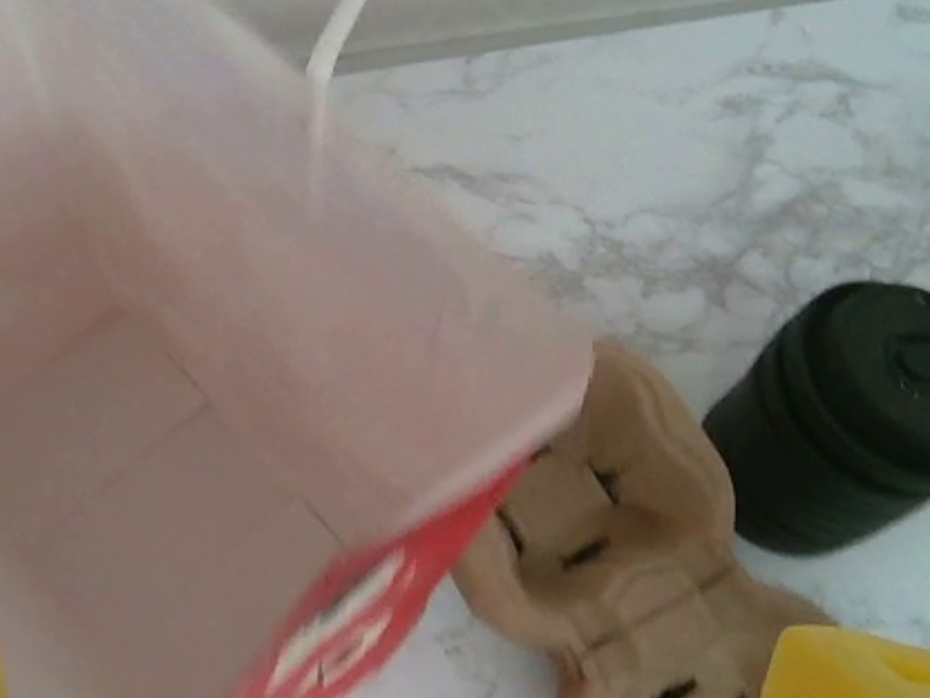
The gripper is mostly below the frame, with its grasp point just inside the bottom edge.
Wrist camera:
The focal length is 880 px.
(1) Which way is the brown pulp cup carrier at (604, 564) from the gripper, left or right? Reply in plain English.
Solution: The answer is right.
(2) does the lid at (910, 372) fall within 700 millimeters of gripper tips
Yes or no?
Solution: Yes
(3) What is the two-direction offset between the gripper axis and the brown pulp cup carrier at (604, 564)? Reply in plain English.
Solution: It's 84 millimeters right and 150 millimeters down.
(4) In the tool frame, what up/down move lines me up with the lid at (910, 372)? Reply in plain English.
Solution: Go 79 millimeters down.
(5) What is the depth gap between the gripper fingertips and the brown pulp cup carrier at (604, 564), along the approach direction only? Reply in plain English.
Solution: Approximately 192 millimeters.
